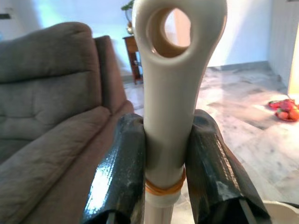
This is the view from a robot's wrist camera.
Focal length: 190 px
The camera's distance to the broom handle at (168, 84) comes out to 6.3 cm.
The broom handle at (168, 84) and the spot at pixel (205, 151) are 2.6 cm apart.
The camera's distance to the spot at pixel (266, 152) comes out to 116.7 cm.
From where the picture was taken, the spot at pixel (211, 20) is about 6.2 cm away.
The difference in camera distance, the spot at pixel (100, 66) minus the spot at pixel (166, 66), is 89.4 cm.
The z-distance from the camera to the spot at pixel (39, 145) is 78.2 cm.
